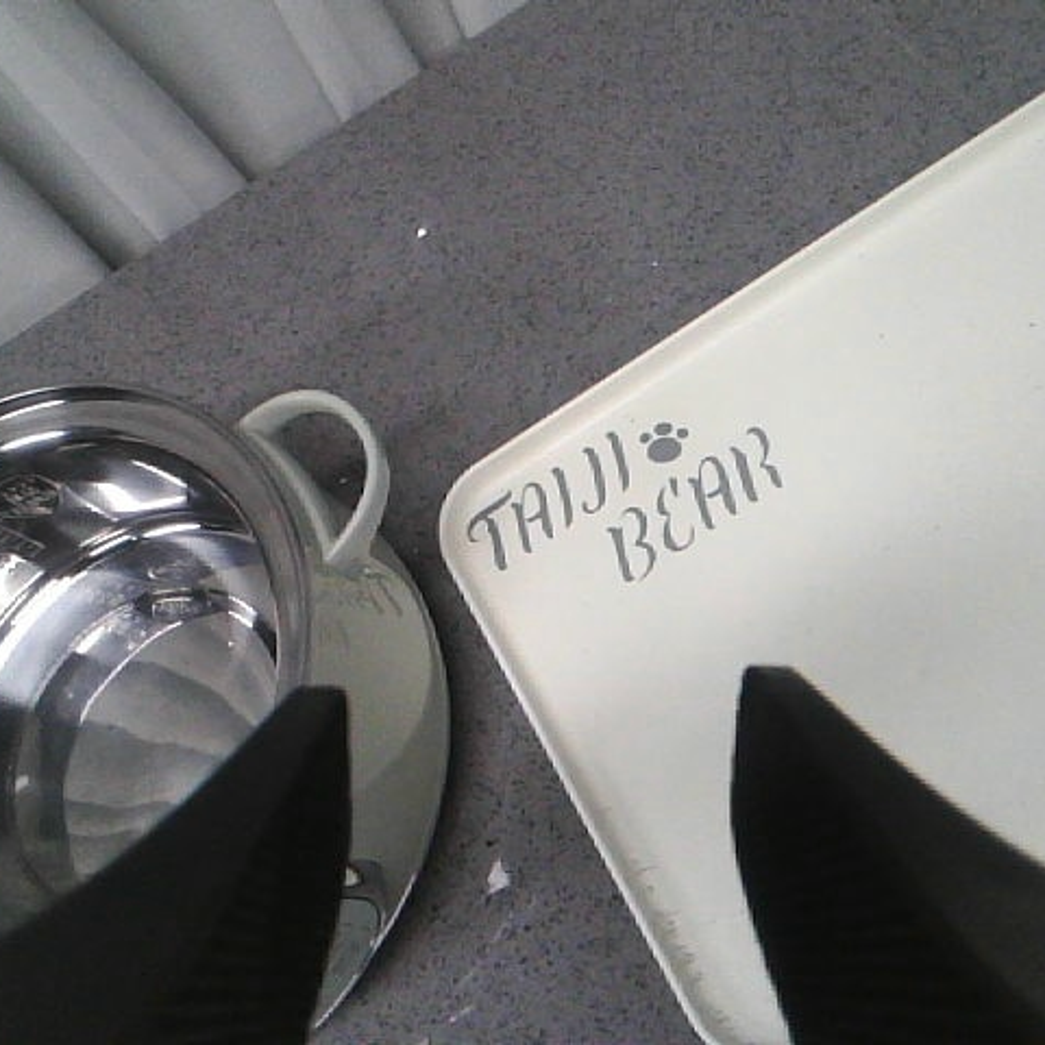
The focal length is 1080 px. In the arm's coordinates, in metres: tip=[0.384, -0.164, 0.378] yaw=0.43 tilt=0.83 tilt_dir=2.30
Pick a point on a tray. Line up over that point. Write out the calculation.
Tray: pixel (935, 473)
Where the gripper would land: (779, 878)
Offset right in the picture ~ 0.073 m
Offset up in the picture ~ 0.149 m
Picture right, in the arm's axes = (cos(yaw), sin(yaw)) = (cos(0.43), sin(0.43)) = (0.909, 0.417)
Picture up, in the arm's axes = (-sin(yaw), cos(yaw)) = (-0.417, 0.909)
Move = offset right * picture right + offset up * picture up = 0.073 * (0.909, 0.417) + 0.149 * (-0.417, 0.909) = (0.004, 0.166) m
New position = tip + move = (0.384, -0.164) + (0.004, 0.166) = (0.388, 0.002) m
Distance to move = sqrt(0.004**2 + 0.166**2) = 0.166 m
Lined up before moving (within 0.02 m)? 0.166 >= 0.02, so no
